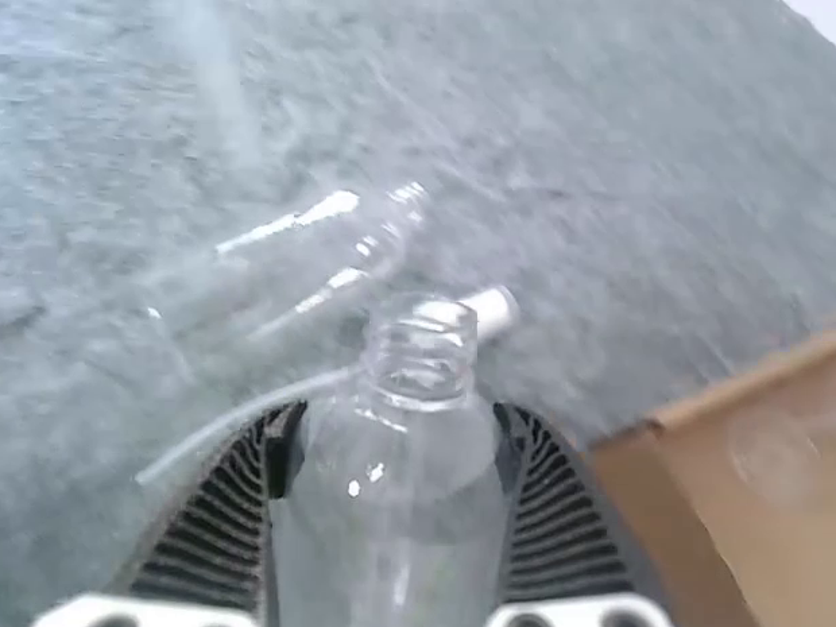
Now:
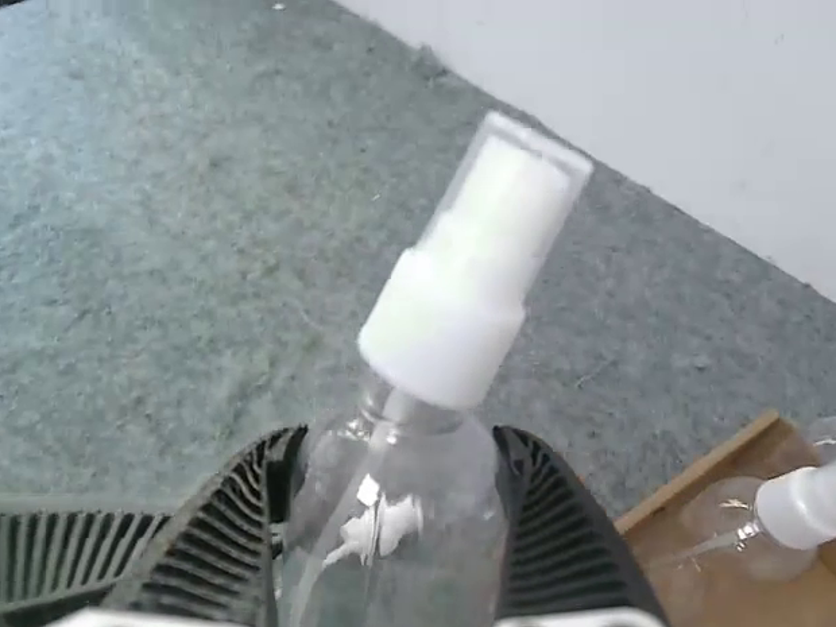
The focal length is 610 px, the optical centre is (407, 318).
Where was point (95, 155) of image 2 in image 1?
out of view
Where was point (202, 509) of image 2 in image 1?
on the gripper
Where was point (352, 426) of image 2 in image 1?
moved
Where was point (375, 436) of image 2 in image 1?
moved
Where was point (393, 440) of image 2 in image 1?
moved
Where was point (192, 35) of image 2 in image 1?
out of view
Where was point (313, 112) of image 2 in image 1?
out of view
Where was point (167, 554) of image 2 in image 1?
on the gripper
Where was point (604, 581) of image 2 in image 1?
on the gripper
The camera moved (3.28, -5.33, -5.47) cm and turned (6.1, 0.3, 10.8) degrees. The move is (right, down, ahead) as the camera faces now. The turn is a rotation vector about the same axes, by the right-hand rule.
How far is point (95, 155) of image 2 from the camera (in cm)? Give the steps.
Same point in image 1: out of view, so can't triangulate
Depth by eye ~ 42.5 cm
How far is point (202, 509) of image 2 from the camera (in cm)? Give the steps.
Same point in image 1: it moves with the camera, so can't triangulate
Depth by eye ~ 9.6 cm
